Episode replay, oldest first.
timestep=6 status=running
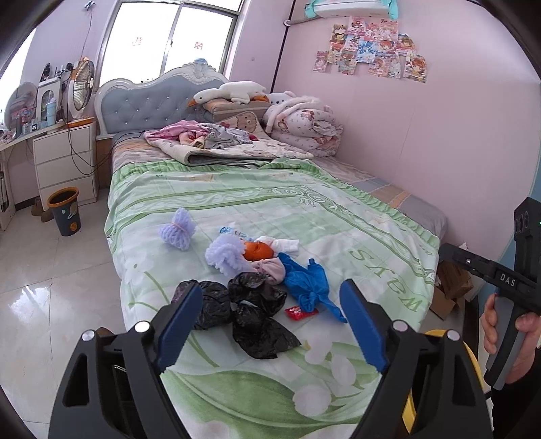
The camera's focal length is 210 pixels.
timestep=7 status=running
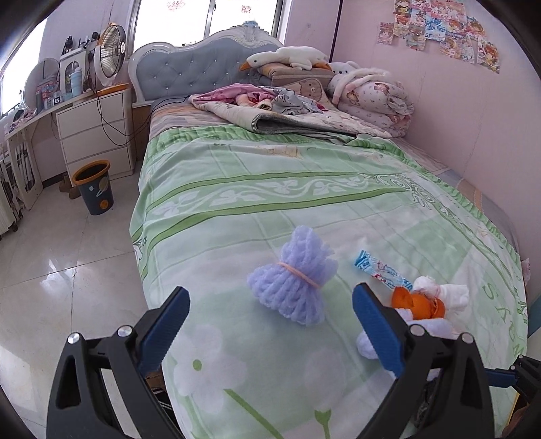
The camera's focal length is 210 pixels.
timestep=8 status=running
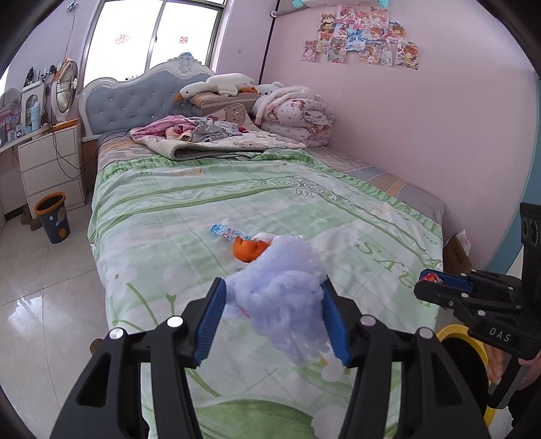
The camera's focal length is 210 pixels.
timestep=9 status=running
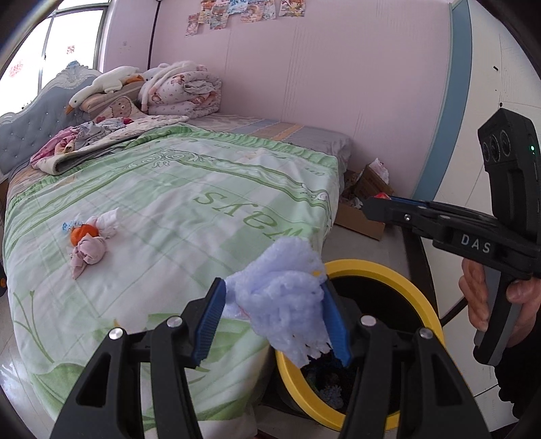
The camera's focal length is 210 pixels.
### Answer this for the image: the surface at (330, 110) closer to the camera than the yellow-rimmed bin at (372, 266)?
No.

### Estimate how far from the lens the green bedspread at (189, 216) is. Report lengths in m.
0.353

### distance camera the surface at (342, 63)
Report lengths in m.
1.090

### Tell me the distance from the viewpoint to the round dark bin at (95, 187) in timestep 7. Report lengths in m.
0.860

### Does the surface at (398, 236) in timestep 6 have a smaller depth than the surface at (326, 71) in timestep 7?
Yes.

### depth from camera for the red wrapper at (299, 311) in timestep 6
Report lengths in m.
0.282

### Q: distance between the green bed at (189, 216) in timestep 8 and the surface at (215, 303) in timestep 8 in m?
0.348

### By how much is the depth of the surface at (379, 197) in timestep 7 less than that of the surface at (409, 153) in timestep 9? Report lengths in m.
0.861

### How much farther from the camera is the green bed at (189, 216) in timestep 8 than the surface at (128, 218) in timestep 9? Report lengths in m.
0.081

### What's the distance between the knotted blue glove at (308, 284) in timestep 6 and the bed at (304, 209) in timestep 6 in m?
0.368

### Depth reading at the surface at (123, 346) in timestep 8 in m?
0.053

